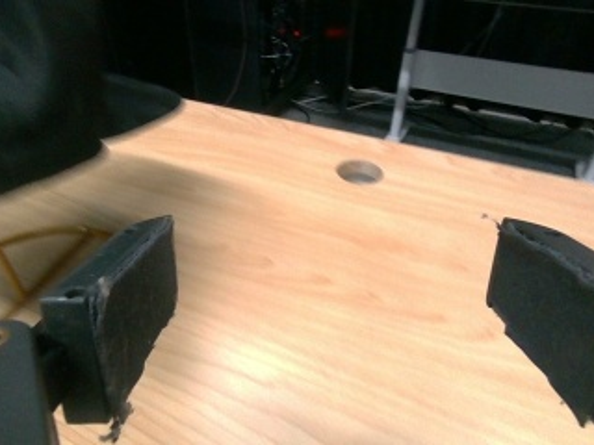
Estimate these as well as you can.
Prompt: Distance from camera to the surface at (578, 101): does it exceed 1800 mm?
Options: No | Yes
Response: No

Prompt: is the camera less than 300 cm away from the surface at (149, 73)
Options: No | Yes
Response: Yes

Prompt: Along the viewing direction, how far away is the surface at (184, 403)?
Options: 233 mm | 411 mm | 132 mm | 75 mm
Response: 233 mm

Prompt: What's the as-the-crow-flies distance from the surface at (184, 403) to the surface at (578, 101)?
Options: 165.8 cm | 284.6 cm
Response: 165.8 cm

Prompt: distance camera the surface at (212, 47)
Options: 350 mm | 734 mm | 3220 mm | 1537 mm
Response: 1537 mm

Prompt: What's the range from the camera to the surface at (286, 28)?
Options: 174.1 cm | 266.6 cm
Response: 174.1 cm

